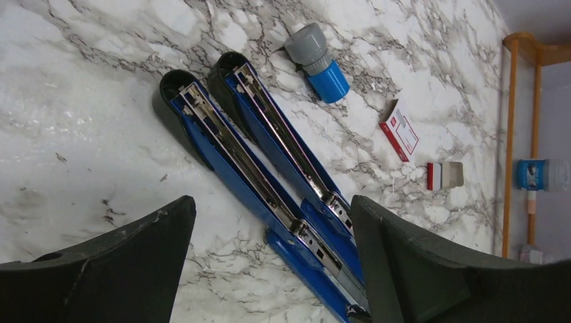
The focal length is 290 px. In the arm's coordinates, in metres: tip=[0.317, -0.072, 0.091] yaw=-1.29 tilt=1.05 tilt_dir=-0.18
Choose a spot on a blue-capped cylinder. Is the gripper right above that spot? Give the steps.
Blue-capped cylinder: at (306, 44)
Where the gripper would land: (209, 192)
Error right in the picture ≈ 0.065 m
Error up in the picture ≈ 0.117 m
Picture right, in the arm's axes = (cos(yaw), sin(yaw)) = (cos(-1.29), sin(-1.29)) = (0.277, -0.961)
Picture up, in the arm's axes = (-sin(yaw), cos(yaw)) = (0.961, 0.277)
Move = error right × picture right + error up × picture up = 0.065 × (0.277, -0.961) + 0.117 × (0.961, 0.277) = (0.130, -0.030) m
Target = tip + move = (0.317, -0.072) + (0.130, -0.030) = (0.447, -0.102) m
Length of the move = √(0.130² + (-0.030)²) = 0.133 m
Lined up (within 0.02 m)? 0.133 ≥ 0.02, so no
